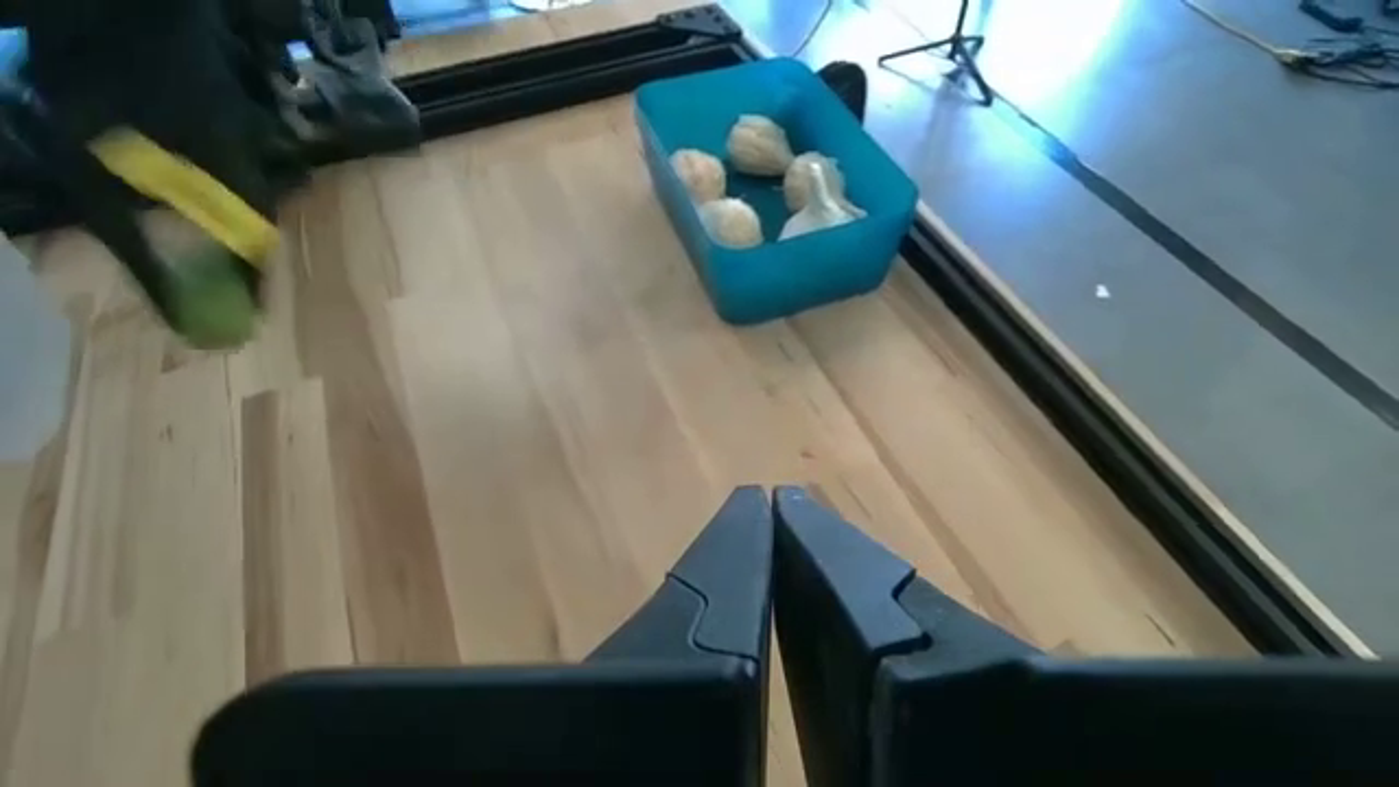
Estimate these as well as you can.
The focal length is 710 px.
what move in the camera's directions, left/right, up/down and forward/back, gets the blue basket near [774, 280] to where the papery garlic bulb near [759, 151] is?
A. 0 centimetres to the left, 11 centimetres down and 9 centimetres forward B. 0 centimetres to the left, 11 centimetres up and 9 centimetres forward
B

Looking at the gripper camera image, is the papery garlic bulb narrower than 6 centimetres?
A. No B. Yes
B

